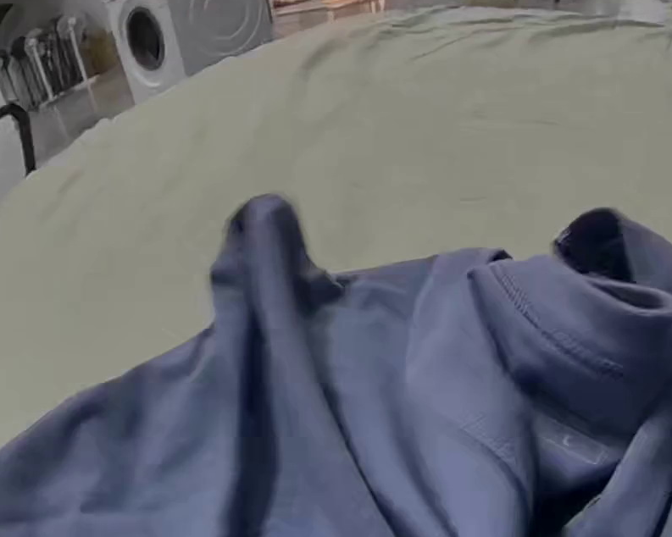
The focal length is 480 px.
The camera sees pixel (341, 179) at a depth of 275 mm.
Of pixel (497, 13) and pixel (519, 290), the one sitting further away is pixel (497, 13).
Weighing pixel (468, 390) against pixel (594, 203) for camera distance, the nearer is pixel (468, 390).
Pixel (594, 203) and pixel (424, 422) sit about 149 mm from each other.
